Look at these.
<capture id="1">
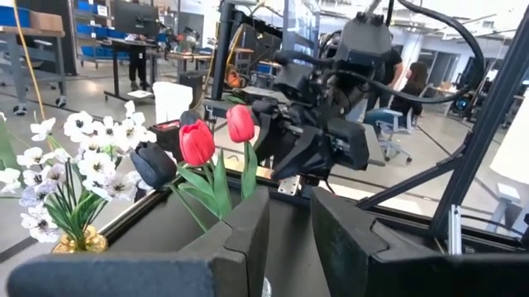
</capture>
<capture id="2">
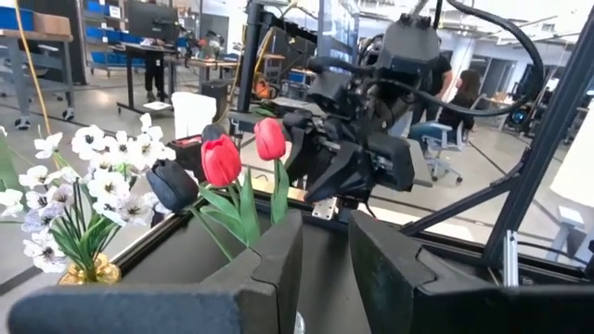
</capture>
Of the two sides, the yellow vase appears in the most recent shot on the left.
